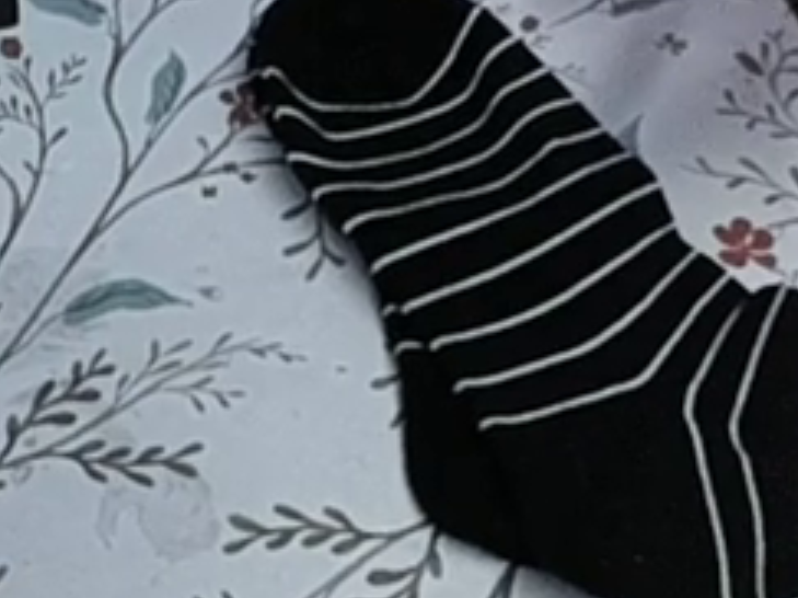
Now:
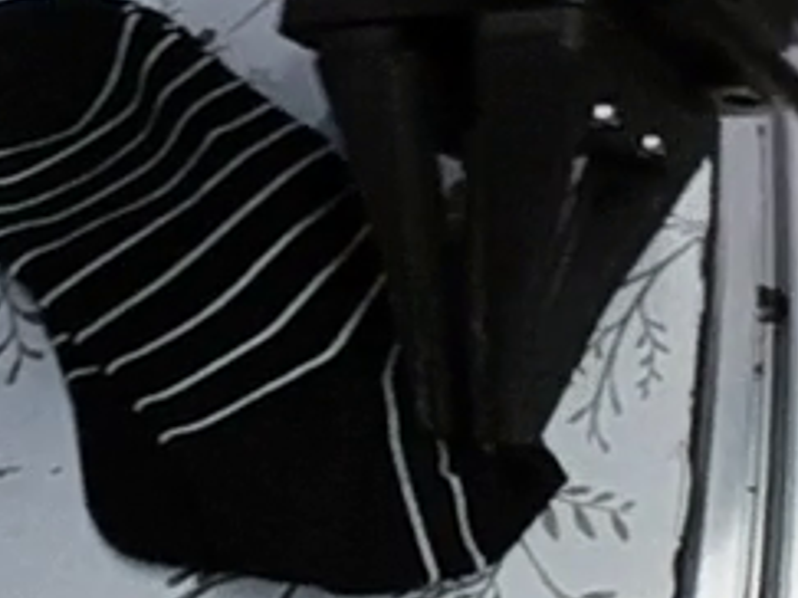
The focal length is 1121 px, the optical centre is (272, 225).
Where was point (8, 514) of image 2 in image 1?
[288, 397]
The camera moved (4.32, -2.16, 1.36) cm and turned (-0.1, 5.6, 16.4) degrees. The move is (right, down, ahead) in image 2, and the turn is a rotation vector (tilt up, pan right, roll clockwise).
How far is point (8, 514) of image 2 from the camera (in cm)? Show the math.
Same point in image 1: (288, 397)
Lens distortion: too large to triangulate
Depth by eye ≈ 21.2 cm
